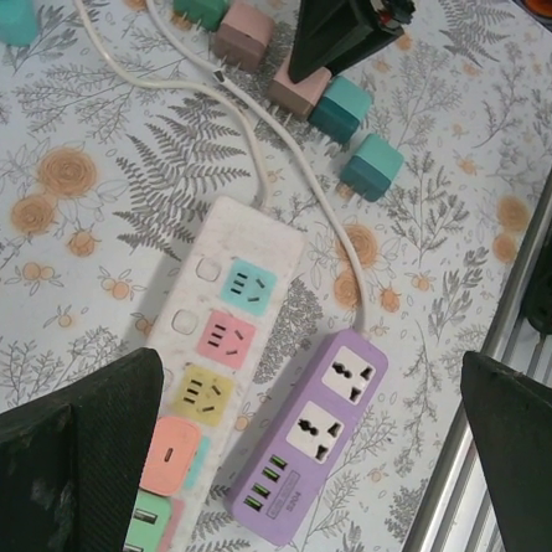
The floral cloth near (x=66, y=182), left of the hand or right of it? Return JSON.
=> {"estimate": "left"}
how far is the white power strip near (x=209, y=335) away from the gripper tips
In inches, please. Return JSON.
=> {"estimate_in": 8.0}
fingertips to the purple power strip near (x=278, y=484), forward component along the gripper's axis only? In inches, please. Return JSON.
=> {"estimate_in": 1.4}
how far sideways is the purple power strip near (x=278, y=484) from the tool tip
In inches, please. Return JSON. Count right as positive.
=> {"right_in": -0.8}
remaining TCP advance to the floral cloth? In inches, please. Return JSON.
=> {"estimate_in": 8.5}
